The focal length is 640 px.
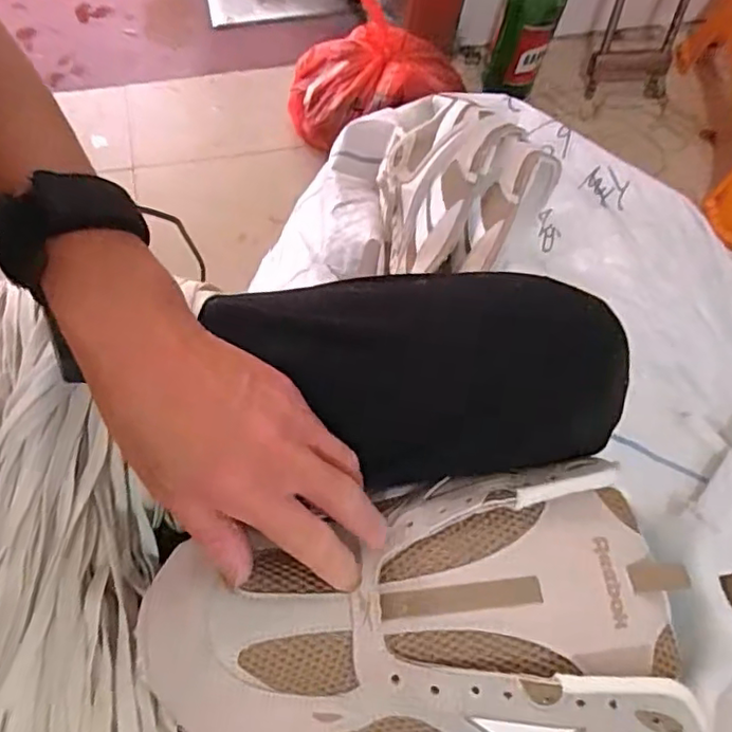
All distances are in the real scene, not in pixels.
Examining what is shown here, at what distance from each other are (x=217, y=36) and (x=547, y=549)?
88.3cm

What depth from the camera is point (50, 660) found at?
256 millimetres

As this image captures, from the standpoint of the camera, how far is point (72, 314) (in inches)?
9.41

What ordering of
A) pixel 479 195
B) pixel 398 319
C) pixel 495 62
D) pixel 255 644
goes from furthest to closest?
pixel 495 62 > pixel 479 195 > pixel 398 319 > pixel 255 644

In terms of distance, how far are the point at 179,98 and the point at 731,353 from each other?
74.3 centimetres

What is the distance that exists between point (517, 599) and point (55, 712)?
0.20 m

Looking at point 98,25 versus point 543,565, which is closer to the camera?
point 543,565

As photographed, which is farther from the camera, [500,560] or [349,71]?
[349,71]

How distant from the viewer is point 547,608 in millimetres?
273

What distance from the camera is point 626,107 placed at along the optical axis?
936 mm

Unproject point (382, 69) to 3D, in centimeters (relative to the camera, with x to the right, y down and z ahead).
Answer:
(1.8, -35.7, 78.4)

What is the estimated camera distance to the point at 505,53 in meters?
0.87

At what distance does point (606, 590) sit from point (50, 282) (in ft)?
0.86

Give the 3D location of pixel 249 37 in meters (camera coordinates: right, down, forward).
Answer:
(-0.167, -0.465, 0.911)

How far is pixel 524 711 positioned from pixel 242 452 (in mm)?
155

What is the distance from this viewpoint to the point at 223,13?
2.973 feet

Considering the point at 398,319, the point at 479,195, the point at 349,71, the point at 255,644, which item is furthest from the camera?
the point at 349,71

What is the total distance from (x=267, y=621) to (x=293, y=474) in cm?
6.6

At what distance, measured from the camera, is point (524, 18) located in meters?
0.83

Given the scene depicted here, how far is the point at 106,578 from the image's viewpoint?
0.940 ft

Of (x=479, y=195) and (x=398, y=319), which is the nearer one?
(x=398, y=319)

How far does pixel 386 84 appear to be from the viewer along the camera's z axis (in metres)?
0.79

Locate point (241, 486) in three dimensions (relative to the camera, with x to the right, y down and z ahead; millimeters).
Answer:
(-47, 45, 238)
